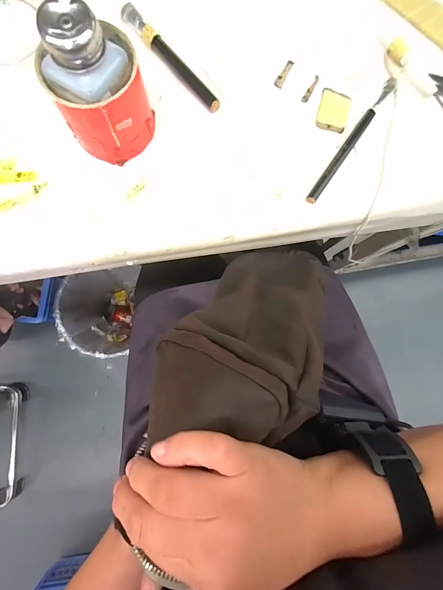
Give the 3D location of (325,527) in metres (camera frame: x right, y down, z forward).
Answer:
(0.061, 0.137, 0.165)

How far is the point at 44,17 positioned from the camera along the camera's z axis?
0.622 feet

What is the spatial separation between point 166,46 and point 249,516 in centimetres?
40.9

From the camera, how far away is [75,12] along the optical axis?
0.635ft

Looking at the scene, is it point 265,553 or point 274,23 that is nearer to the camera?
point 265,553

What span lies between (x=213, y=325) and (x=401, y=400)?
1586mm

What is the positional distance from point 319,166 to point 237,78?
125mm

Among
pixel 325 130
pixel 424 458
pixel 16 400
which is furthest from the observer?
pixel 16 400

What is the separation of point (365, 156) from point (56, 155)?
1.019ft

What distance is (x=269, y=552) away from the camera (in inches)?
5.97

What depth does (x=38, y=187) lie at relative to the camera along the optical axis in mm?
278

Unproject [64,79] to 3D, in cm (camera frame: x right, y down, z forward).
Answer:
(-12.2, -16.7, 21.7)

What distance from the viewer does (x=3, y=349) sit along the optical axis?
40.29 inches

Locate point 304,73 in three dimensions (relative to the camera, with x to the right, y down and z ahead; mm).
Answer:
(84, -223, 282)

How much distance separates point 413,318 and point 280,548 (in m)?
1.556

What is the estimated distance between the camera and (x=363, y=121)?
27.7 cm

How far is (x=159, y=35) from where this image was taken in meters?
0.292

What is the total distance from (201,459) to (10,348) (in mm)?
1172

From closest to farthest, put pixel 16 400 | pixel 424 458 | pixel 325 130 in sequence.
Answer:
pixel 424 458 < pixel 325 130 < pixel 16 400

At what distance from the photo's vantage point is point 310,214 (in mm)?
275

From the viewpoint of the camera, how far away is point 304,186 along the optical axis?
276 mm

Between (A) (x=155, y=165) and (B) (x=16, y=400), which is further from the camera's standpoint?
(B) (x=16, y=400)
